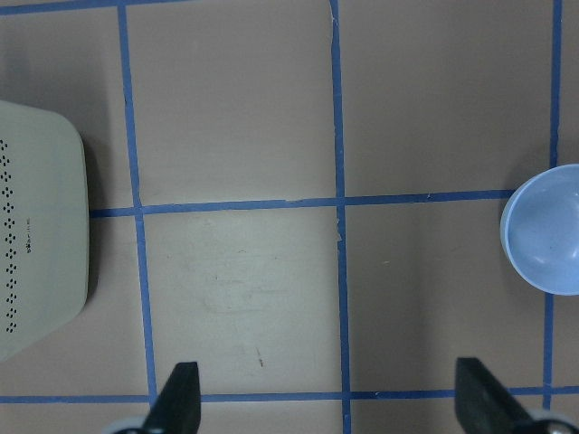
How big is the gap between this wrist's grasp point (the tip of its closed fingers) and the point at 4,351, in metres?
0.339

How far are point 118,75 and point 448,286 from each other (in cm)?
45.2

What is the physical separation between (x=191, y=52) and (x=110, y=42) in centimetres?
9.4

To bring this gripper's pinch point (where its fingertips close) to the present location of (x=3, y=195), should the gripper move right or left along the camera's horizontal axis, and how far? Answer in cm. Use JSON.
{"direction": "left", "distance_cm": 25.7}

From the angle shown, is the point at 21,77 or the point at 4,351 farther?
the point at 21,77

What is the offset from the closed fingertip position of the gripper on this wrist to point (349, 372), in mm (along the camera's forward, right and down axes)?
(347, 57, 129)

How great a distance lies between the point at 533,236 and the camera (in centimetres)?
47.2

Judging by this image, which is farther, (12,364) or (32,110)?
(12,364)

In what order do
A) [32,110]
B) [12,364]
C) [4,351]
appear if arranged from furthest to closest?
[12,364] > [32,110] > [4,351]

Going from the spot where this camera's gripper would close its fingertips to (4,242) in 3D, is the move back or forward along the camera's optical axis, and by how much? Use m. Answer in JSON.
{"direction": "forward", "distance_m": 0.195}

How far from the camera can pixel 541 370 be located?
1.624ft

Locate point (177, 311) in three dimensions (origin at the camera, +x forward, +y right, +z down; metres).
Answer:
(0.509, -0.138, 0.113)

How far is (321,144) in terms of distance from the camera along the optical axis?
479mm

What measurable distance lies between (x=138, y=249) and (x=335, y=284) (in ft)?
0.782

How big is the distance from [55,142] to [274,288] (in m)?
0.284

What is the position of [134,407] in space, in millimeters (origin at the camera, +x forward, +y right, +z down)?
(526, -198, 237)

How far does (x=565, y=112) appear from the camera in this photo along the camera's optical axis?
0.463 meters

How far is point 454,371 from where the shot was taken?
0.500m

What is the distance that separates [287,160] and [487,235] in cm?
24.5

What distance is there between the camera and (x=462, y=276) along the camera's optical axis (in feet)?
1.600

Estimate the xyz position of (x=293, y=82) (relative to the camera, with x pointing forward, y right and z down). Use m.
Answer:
(0.473, 0.002, -0.153)

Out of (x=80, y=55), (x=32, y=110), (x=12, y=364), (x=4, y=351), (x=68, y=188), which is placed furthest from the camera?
(x=12, y=364)

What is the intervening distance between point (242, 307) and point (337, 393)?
6.15 inches

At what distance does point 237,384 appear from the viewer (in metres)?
0.516

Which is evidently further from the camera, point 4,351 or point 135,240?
point 135,240

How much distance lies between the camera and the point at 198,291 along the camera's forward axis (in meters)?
0.505

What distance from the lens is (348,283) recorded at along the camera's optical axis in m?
0.495
